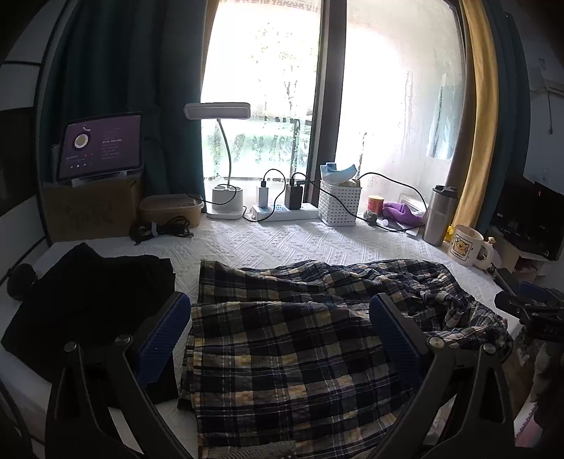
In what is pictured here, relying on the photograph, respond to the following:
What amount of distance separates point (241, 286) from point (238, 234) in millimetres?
202

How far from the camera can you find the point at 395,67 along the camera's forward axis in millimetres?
545

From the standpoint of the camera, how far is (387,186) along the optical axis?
76.4 centimetres

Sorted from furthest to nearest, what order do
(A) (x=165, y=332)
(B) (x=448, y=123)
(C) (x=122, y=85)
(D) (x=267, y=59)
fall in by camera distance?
(B) (x=448, y=123) > (D) (x=267, y=59) > (C) (x=122, y=85) > (A) (x=165, y=332)

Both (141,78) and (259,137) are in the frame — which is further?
(259,137)

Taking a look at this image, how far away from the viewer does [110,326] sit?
197mm

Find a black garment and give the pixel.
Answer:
[88, 300]

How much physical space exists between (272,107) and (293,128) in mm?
97

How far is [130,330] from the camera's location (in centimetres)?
20.3

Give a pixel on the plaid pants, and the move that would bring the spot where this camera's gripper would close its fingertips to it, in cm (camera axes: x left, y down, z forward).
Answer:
[300, 350], offset (-2.1, 8.8, 7.7)

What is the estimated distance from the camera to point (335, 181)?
1.821 ft

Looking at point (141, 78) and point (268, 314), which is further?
point (141, 78)

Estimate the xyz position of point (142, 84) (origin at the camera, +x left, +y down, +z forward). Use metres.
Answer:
(0.354, -0.385, 0.375)

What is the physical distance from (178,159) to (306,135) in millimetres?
404

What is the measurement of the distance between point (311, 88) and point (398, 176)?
1.550 feet

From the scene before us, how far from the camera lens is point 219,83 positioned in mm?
515

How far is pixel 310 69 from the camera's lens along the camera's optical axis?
552mm

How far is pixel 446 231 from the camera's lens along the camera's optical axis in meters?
0.488

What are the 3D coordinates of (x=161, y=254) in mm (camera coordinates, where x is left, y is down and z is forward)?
(234, 40, 384)
